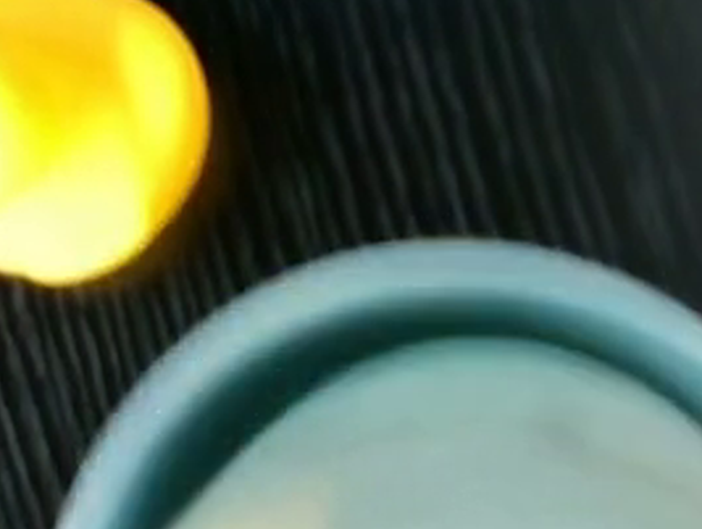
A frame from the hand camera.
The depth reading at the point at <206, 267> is 0.253 metres.
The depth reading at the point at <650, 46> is 0.252 metres.
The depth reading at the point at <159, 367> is 0.251 metres.
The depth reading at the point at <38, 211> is 0.242 metres.
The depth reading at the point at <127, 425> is 0.250 metres.
